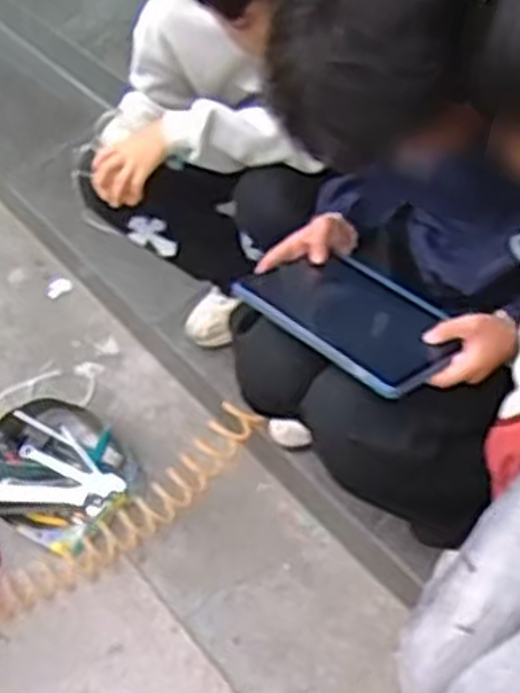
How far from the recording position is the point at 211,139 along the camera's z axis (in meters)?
1.303

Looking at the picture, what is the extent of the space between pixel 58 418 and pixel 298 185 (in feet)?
2.411

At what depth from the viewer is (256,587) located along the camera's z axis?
1.603 m

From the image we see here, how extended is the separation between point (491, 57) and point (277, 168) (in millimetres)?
600

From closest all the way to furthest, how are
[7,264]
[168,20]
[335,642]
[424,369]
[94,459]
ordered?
[424,369] → [168,20] → [335,642] → [94,459] → [7,264]

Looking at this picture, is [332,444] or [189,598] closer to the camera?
[332,444]

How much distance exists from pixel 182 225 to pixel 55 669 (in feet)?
2.330

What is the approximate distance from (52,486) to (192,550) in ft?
0.904

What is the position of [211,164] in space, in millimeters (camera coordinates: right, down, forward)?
(-66, -250, 1337)

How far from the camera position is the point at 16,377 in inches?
75.86

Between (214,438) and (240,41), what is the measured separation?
68.6cm

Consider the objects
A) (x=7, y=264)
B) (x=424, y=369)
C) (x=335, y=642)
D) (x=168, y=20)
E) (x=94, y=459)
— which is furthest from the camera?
(x=7, y=264)

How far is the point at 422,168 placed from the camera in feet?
3.892

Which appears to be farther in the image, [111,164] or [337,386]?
[111,164]

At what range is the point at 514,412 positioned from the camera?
1075 mm

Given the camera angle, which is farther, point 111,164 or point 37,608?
point 37,608

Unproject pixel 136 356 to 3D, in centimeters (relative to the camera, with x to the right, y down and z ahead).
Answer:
(-23.9, 1.7, 192.2)

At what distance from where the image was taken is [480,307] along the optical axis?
1.163m

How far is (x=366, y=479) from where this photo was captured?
1160 mm

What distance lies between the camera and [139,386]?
189.1 centimetres

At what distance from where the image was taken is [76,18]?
2.105 meters

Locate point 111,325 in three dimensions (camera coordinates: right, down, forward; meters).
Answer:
(-0.295, -0.043, 1.981)

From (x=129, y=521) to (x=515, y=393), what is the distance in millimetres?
780
